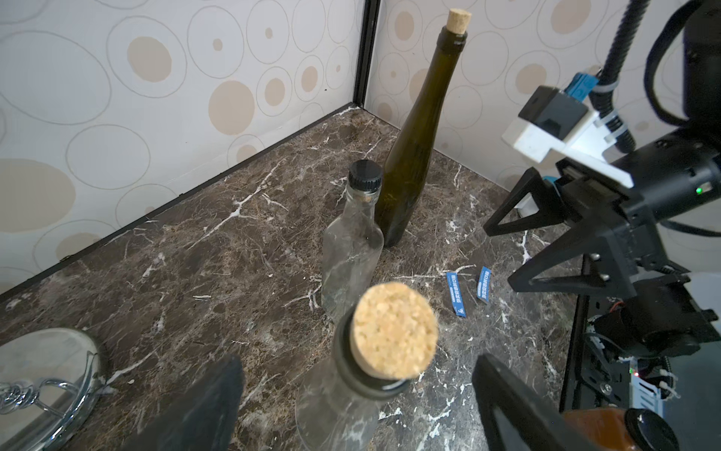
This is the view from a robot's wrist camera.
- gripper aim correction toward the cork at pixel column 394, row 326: 1cm right, 4cm up
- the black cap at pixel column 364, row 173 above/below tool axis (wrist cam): 3cm up
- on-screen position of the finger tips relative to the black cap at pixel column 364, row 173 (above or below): below
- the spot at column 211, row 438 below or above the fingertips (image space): below
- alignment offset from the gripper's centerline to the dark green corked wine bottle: 7cm right, 1cm up
